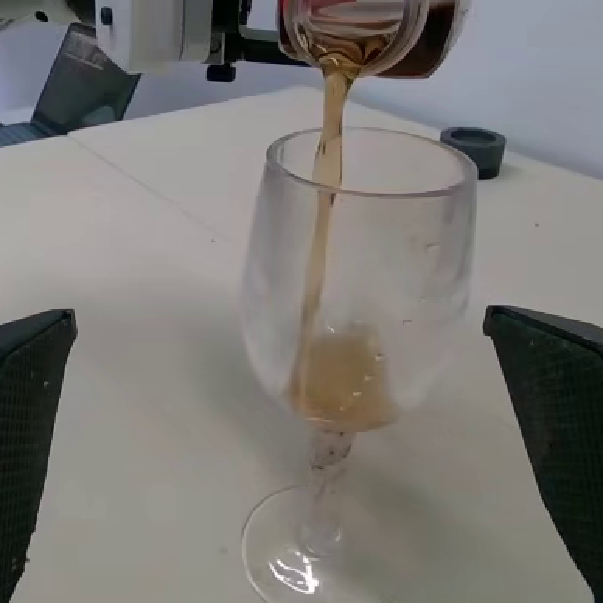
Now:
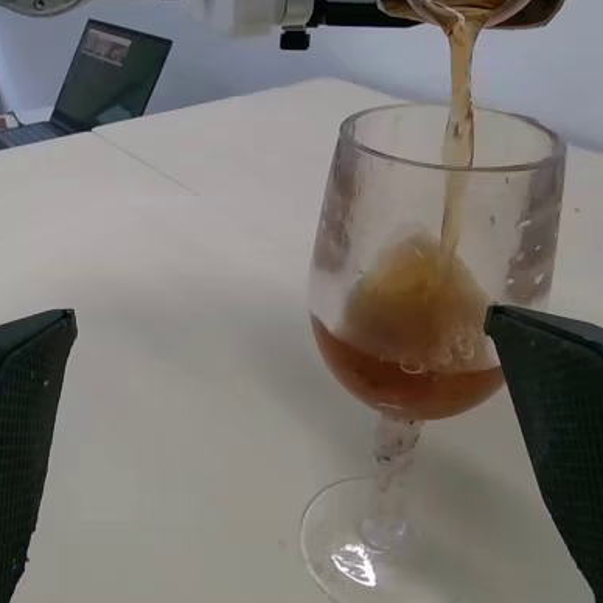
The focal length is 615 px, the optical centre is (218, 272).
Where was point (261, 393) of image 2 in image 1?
[215, 401]
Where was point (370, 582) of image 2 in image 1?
[307, 588]
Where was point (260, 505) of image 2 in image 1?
[205, 511]
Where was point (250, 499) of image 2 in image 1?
[196, 505]
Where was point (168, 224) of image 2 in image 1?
[137, 231]
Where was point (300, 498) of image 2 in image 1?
[245, 504]
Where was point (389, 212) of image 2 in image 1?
[311, 234]
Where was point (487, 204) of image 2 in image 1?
[402, 229]
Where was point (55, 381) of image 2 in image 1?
on the gripper
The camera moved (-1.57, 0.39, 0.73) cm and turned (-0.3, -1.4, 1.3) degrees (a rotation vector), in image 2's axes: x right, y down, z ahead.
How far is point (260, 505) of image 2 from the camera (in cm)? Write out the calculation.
Same point in image 1: (205, 511)
Lens distortion: small
Corrected for the turn = (205, 511) rotated by (0.3, 1.4, -1.3) degrees = (225, 507)
Shift in x = 225 − 260 = -35 px
Pixels from centre = 225 − 218 = 7 px
Depth = (focal length × move right − pixels from centre × move ahead) / shift = (615 × (-1.57) − 7 × 0.73) / (-35) = (-965.55 − 5.11) / (-35) = -970.66 / (-35) = 27.7 cm
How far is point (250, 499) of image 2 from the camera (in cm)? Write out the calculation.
Same point in image 1: (196, 505)
Lens distortion: small
Corrected for the turn = (196, 505) rotated by (0.3, 1.4, -1.3) degrees = (216, 501)
Shift in x = 216 − 250 = -34 px
Pixels from centre = 216 − 218 = -2 px
Depth = (focal length × move right − pixels from centre × move ahead) / shift = (615 × (-1.57) − (-2) × 0.73) / (-34) = (-965.55 − (-1.46)) / (-34) = -964.09 / (-34) = 28.4 cm
